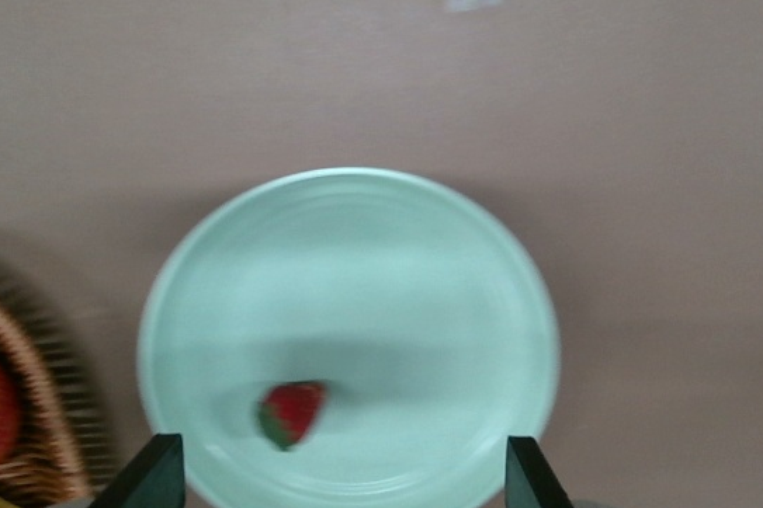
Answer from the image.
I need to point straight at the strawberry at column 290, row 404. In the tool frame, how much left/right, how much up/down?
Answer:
Left by 3.3 centimetres; down by 2.4 centimetres
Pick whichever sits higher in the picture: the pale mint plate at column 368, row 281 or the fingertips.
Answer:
The pale mint plate at column 368, row 281
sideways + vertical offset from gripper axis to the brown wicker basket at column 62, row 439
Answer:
Left by 13.7 centimetres; down by 3.7 centimetres
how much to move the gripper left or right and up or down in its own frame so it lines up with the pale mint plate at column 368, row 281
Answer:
Right by 0.4 centimetres; up by 3.3 centimetres
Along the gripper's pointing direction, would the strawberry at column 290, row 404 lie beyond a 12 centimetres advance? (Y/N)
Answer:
N
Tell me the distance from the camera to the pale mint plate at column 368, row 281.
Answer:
About 27.0 centimetres
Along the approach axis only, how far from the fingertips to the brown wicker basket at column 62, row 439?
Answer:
About 8.3 centimetres
